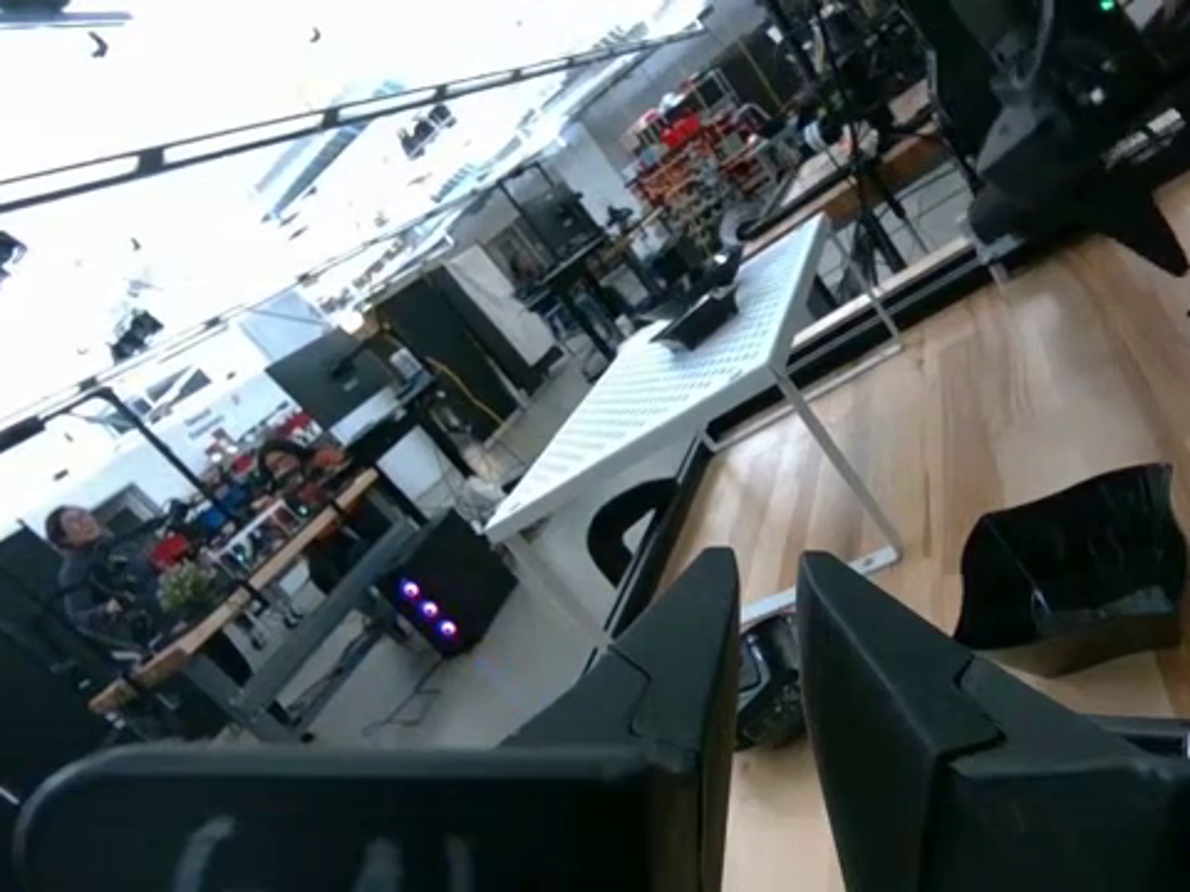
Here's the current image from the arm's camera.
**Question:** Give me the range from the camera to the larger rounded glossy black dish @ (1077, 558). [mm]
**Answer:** About 346 mm

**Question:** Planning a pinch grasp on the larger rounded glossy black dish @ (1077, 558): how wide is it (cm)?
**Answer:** About 8.8 cm

